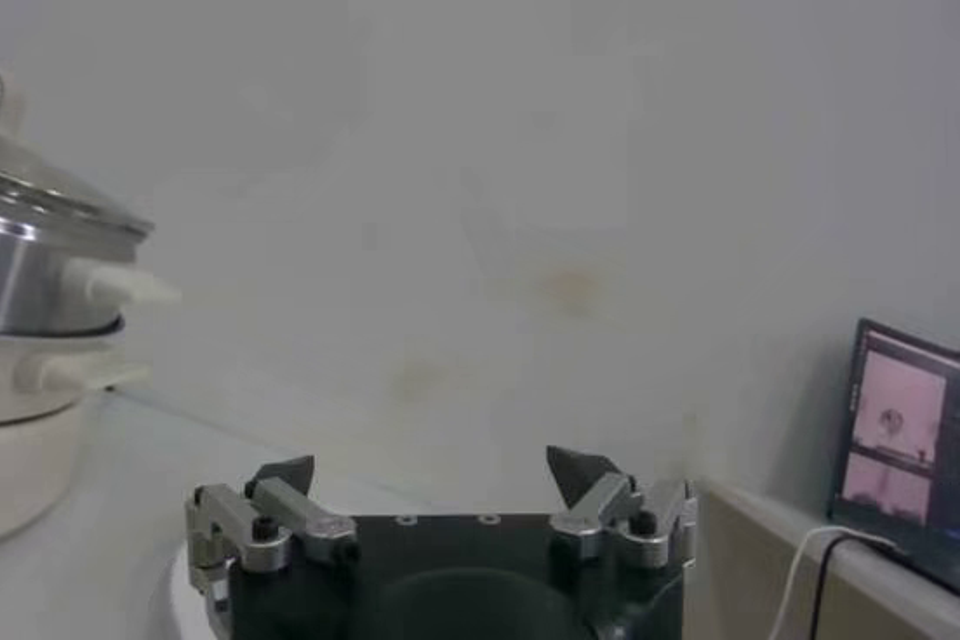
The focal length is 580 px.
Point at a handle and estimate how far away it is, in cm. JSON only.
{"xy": [108, 282], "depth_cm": 34.7}
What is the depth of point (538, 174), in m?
0.73
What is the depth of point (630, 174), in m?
0.73
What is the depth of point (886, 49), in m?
0.73
